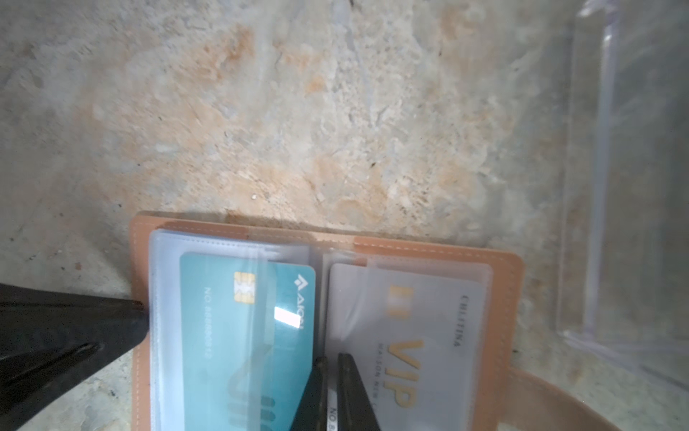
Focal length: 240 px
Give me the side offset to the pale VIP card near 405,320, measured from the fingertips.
Right 28 mm.
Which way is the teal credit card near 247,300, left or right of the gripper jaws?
Left.
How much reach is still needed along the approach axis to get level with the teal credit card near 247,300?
18 mm.
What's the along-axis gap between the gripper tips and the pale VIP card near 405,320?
8 mm.
